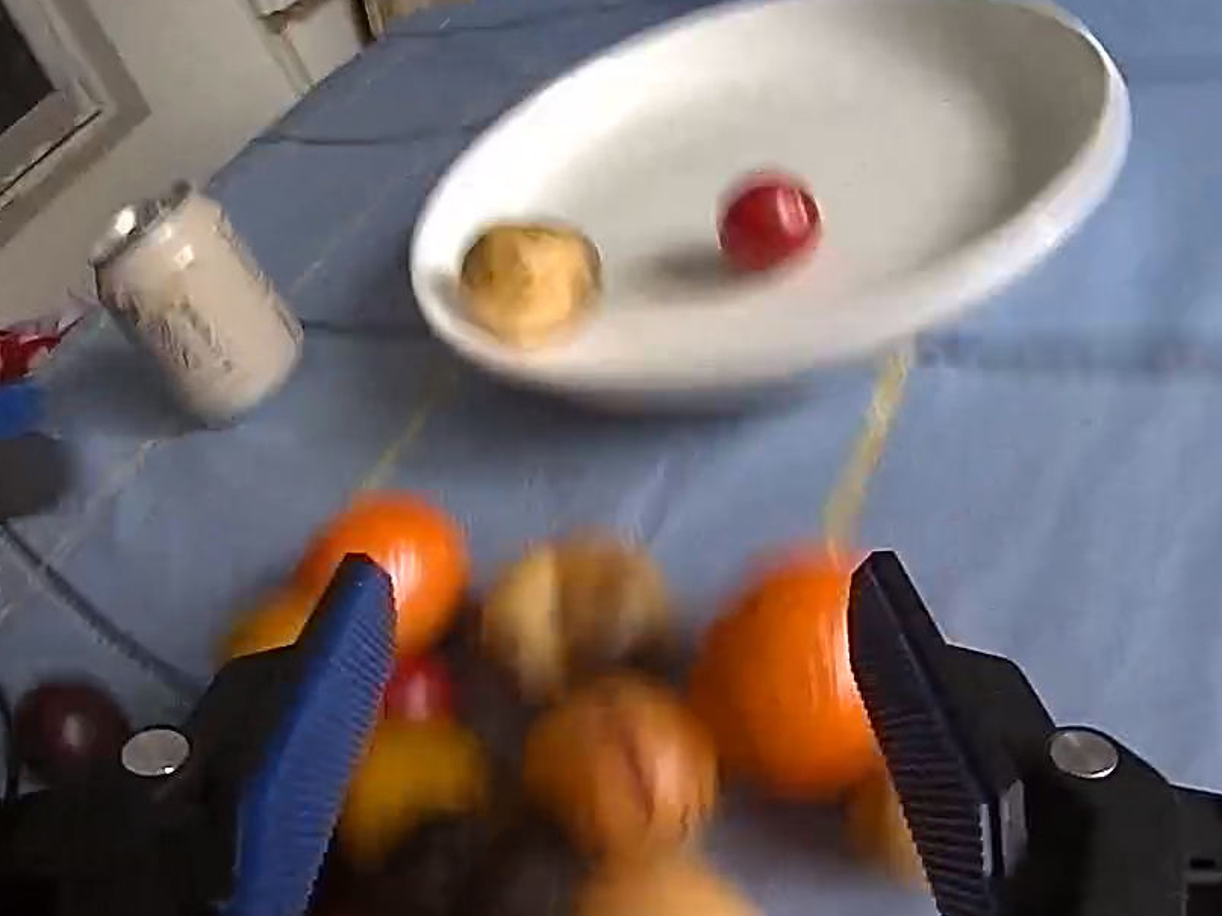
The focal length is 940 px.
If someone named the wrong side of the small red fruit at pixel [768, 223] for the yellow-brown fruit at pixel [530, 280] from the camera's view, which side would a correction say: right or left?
left
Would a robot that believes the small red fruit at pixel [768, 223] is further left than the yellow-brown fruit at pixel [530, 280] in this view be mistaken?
yes
